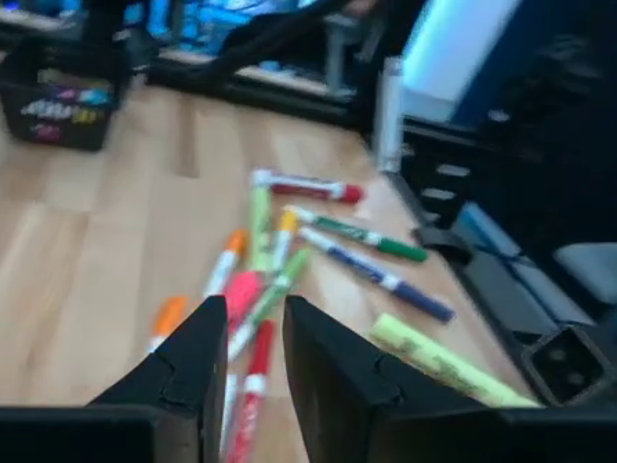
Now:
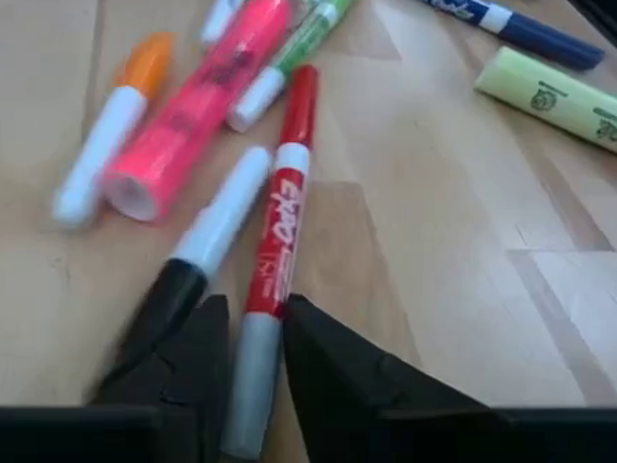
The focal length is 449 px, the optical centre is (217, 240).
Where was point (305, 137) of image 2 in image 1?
[264, 370]
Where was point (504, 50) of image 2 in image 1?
[385, 315]
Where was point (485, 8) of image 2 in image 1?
[383, 275]
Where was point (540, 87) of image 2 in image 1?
[405, 341]
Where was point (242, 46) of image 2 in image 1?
[229, 307]
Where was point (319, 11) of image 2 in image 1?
[276, 282]
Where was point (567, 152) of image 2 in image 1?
hidden
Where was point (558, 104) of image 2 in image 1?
[416, 352]
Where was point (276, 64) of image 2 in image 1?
[250, 319]
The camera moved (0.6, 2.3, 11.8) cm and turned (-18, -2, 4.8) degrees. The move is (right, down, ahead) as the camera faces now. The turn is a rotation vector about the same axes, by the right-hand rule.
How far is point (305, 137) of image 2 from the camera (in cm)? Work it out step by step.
Same point in image 1: (264, 370)
Lens distortion: small
With the camera's turn undone = (264, 370) rotated by (18, 2, -4.8) degrees = (282, 221)
Parallax in y = 221 - 137 = 84 px
Pixels from centre = 221 - 240 = -19 px
Depth = (focal length * move down - pixels from centre * move ahead) / parallax = (449 * 2.3 - (-19) * 11.8) / 84 = (1032.7 - (-224.2)) / 84 = 1256.9 / 84 = 15.0 cm
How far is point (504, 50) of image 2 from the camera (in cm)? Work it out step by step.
Same point in image 1: (385, 315)
Lens distortion: small
With the camera's turn undone = (385, 315) rotated by (18, 2, -4.8) degrees = (403, 158)
Parallax in y = 158 - 50 = 108 px
Pixels from centre = 158 - 240 = -82 px
Depth = (focal length * move down - pixels from centre * move ahead) / parallax = (449 * 2.3 - (-82) * 11.8) / 108 = (1032.7 - (-967.6)) / 108 = 2000.3 / 108 = 18.5 cm
